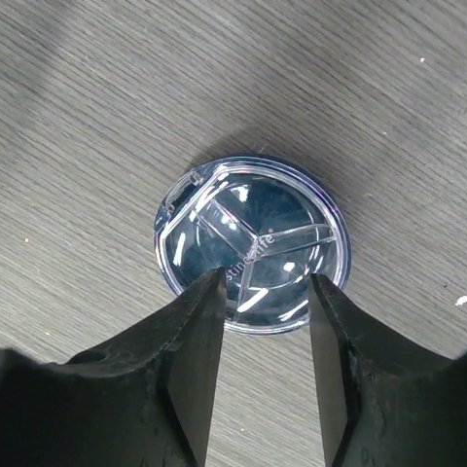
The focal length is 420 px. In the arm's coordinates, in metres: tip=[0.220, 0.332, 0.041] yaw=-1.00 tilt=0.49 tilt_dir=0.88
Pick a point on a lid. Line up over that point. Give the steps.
Lid: at (250, 219)
Spot straight below the gripper: (268, 268)
Gap right in the image ≈ -0.006 m
Gap up in the image ≈ 0.020 m
Image right, in the arm's axes = (cos(yaw), sin(yaw)) = (cos(-1.00), sin(-1.00)) = (0.540, -0.841)
Image up, in the arm's axes = (-sin(yaw), cos(yaw)) = (0.841, 0.540)
Move = gap right × image right + gap up × image up = -0.006 × (0.540, -0.841) + 0.020 × (0.841, 0.540) = (0.014, 0.016) m
New position = tip + move = (0.220, 0.332) + (0.014, 0.016) = (0.234, 0.348) m
Distance to move = √(0.014² + 0.016²) = 0.021 m
Already lined up (within 0.02 m)? 0.021 ≥ 0.02, so no
